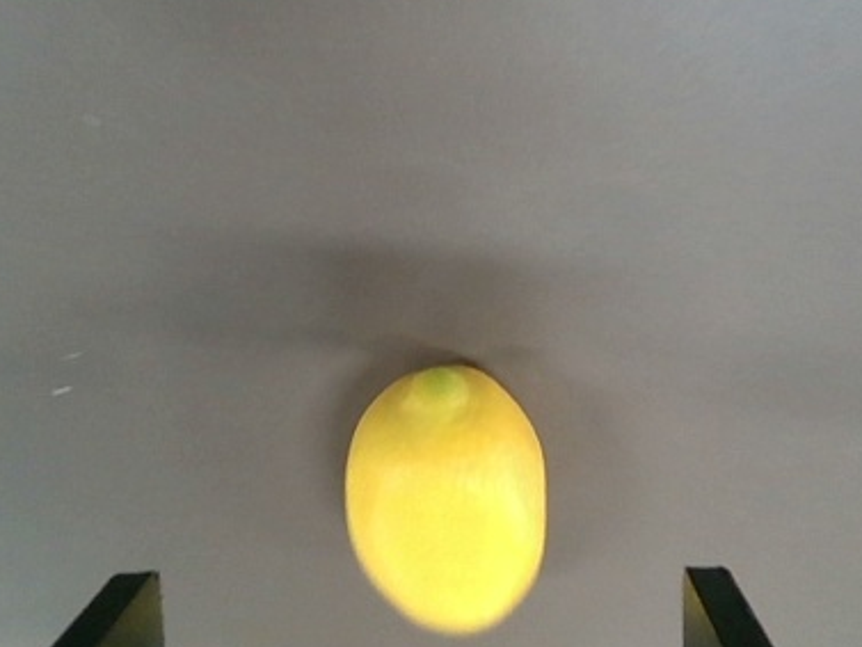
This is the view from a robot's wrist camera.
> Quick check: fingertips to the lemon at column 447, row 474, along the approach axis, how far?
About 9.2cm, forward only.
